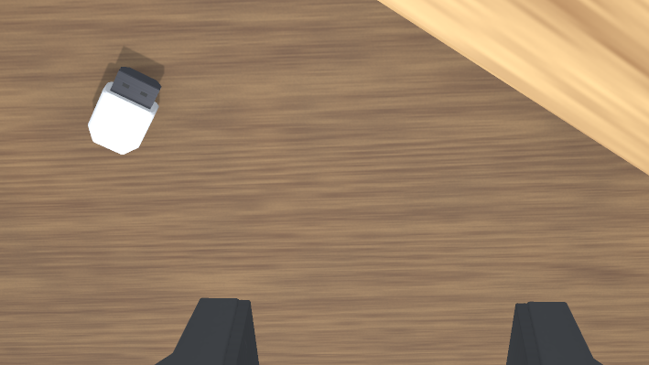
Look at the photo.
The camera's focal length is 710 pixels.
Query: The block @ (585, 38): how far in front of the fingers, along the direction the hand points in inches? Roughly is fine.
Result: 3 inches.
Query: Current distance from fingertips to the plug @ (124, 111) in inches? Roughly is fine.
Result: 5 inches.
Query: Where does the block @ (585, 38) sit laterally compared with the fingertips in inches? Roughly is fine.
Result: 2 inches right.
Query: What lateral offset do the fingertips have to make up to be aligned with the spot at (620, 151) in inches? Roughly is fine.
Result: 3 inches right.
